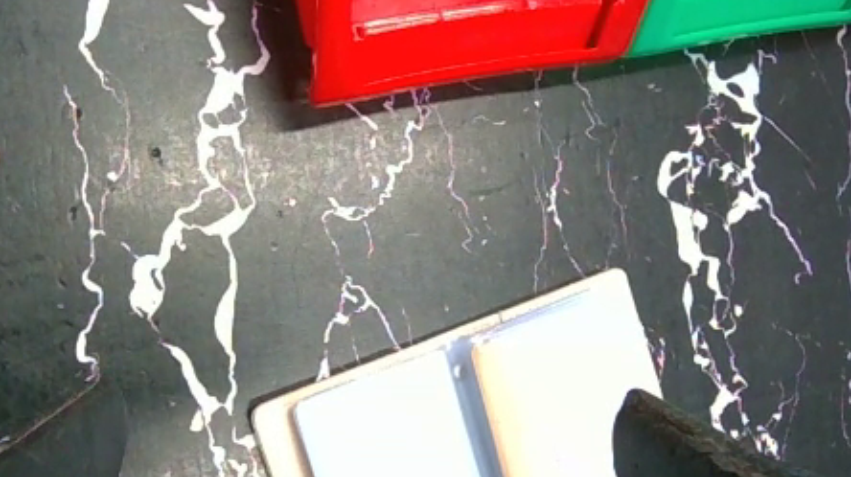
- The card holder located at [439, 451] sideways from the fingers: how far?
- 0.026 meters to the right
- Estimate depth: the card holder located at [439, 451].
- approximately 0.302 meters
